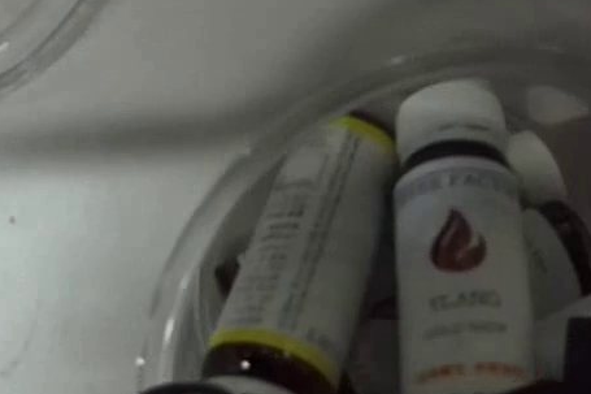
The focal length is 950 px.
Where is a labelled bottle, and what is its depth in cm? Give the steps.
Pixel: (463, 263)
Edges: (396, 252), (524, 247)
Size in pixels = √((524 − 396)² + (252 − 247)²) = 128 px
Actual size ≈ 2.3 cm
Distance from the camera = focal length × actual size ÷ size in pixels = 950 × 2.3 ÷ 128 = 17.1 cm
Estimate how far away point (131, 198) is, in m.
0.214
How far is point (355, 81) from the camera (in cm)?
21.9
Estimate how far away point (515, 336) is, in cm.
16.0
